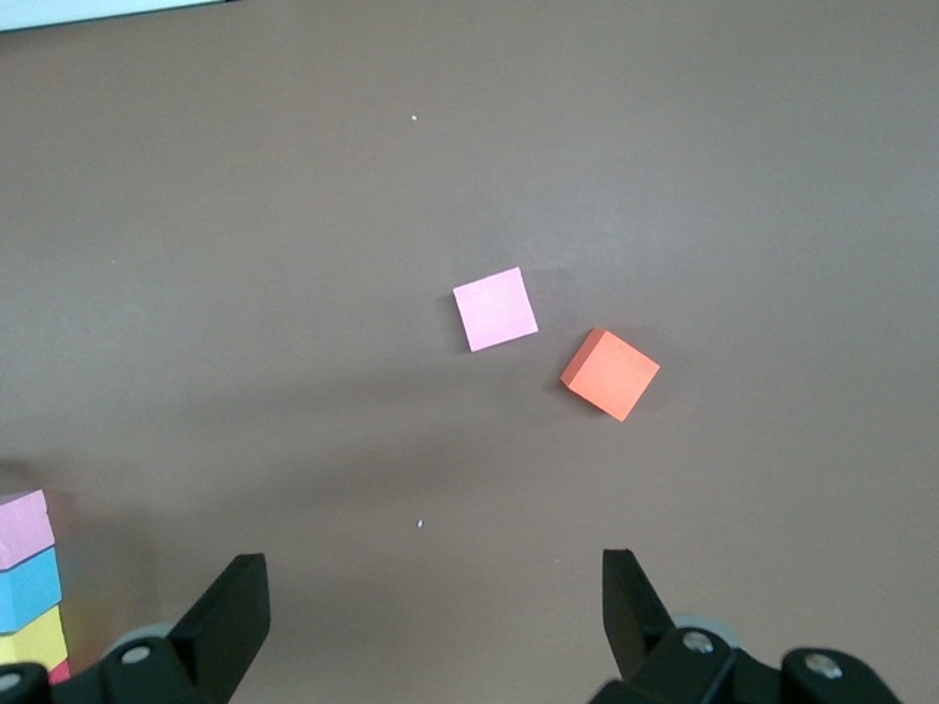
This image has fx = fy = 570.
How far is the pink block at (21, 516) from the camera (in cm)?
58.8
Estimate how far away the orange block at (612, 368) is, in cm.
51.1
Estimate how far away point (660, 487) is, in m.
0.579
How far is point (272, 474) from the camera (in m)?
0.591
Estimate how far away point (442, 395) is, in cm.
57.8
